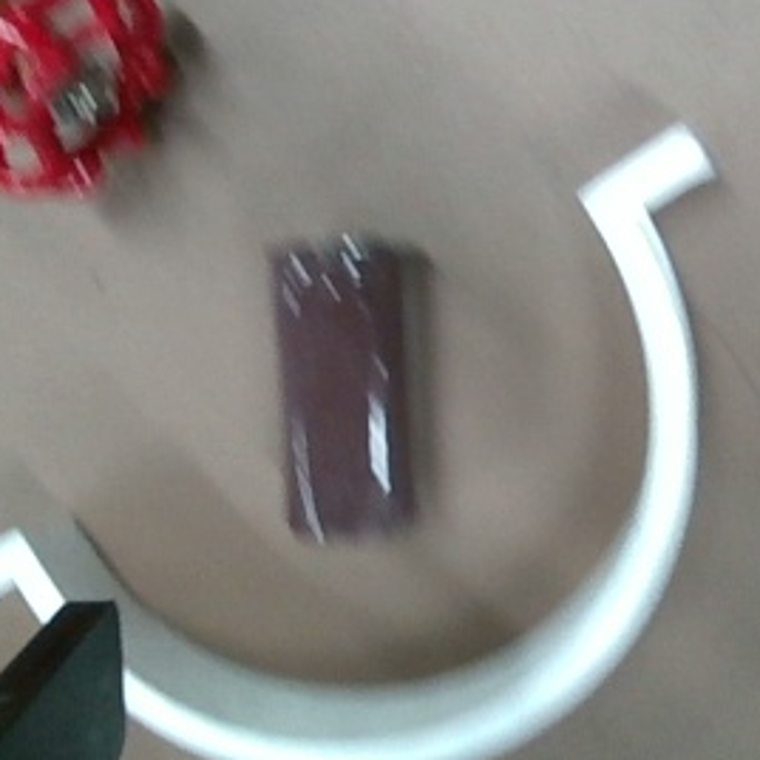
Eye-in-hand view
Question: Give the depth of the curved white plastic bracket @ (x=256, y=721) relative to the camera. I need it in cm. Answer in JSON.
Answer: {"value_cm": 25}

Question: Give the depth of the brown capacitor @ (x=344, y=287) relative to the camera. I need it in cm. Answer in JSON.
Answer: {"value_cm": 22}

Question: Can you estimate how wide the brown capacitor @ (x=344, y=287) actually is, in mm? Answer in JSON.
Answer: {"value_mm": 25}

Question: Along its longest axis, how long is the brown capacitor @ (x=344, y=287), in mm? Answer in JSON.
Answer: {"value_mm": 63}

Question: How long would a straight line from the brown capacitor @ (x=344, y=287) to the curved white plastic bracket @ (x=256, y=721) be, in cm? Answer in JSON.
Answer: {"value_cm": 10}

